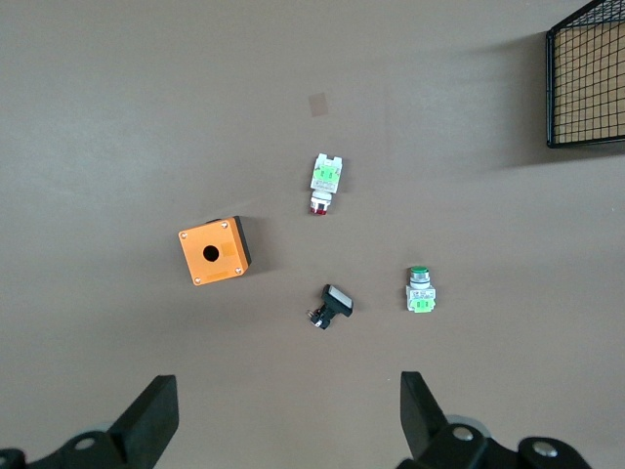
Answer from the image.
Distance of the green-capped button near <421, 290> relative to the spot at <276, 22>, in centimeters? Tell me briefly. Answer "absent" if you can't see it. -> The distance of the spot at <276, 22> from the green-capped button near <421, 290> is about 42.6 cm.
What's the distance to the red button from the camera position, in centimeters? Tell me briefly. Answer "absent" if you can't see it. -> The red button has a depth from the camera of 52.3 cm.
